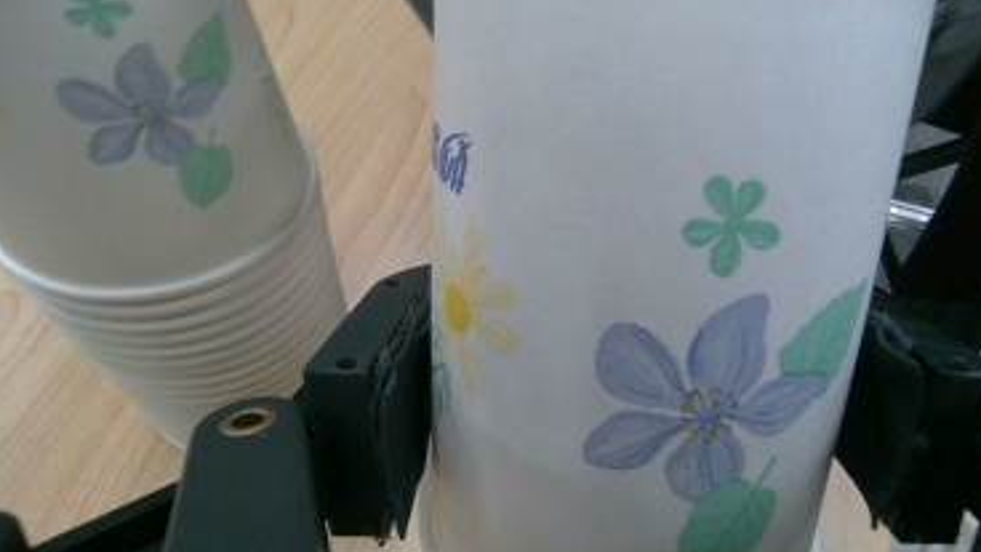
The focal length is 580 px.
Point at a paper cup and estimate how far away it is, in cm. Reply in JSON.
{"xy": [670, 116], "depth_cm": 5.4}
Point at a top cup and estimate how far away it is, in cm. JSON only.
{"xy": [153, 182], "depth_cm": 10.9}
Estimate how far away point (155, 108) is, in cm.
10.1
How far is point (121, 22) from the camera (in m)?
0.09
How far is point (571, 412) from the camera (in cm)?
6.6
